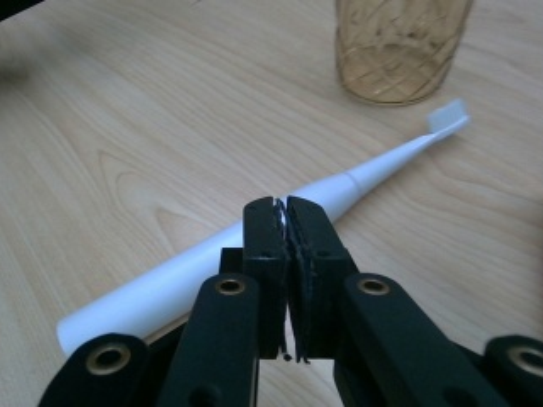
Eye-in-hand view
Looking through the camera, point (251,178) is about 0.21 metres away.
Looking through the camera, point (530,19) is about 0.28 metres away.
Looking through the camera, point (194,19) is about 0.33 metres away.
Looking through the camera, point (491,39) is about 0.27 metres away.
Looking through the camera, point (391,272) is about 0.17 metres away.
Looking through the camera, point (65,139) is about 0.25 metres away.
